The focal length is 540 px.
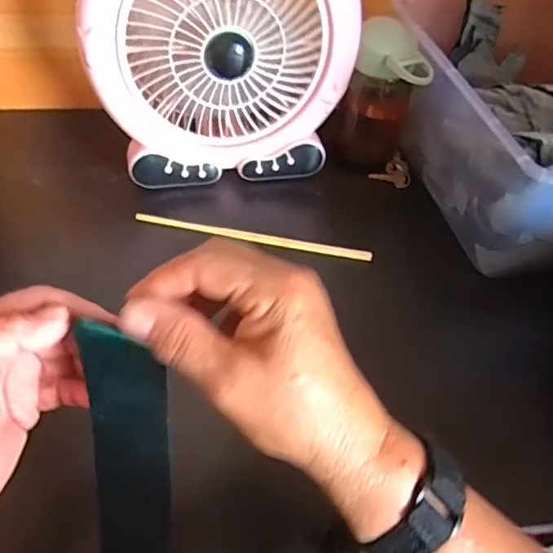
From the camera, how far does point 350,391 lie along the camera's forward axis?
0.800 ft

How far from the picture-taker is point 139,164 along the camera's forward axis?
1.755ft

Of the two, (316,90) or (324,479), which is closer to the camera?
(324,479)

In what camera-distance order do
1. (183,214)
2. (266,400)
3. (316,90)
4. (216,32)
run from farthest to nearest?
1. (183,214)
2. (316,90)
3. (216,32)
4. (266,400)

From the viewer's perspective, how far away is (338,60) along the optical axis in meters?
0.506

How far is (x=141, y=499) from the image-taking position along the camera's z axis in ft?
1.020

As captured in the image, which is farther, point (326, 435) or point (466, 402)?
point (466, 402)

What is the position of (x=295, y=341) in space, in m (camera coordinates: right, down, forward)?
(0.008, 0.028, 0.233)

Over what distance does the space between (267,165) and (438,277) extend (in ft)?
0.715

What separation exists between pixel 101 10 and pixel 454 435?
514 millimetres

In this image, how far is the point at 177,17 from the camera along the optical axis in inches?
17.84

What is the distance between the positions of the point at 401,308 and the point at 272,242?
0.186m

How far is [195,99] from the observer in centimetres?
49.8

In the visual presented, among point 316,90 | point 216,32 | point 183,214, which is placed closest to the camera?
point 216,32

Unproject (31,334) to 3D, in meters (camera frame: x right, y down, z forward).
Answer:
(-0.114, 0.027, 0.253)

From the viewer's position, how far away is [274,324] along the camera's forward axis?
0.775 ft

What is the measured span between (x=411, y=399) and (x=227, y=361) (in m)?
0.416

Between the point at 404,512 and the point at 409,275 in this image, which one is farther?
the point at 409,275

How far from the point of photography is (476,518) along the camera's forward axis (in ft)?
0.847

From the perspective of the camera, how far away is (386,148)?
0.593m

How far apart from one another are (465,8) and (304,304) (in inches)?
19.03

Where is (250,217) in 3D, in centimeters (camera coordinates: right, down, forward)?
(-2.8, -6.5, 60.1)

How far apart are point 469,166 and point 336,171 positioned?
15.4 centimetres
